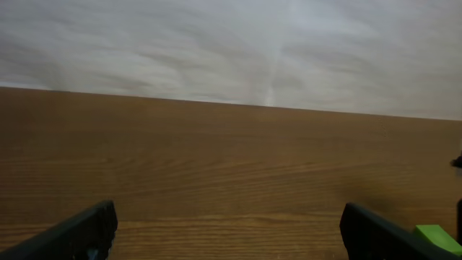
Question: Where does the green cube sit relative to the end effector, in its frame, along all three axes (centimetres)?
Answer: 28.5 cm to the right, 20.7 cm down, 18.3 cm forward

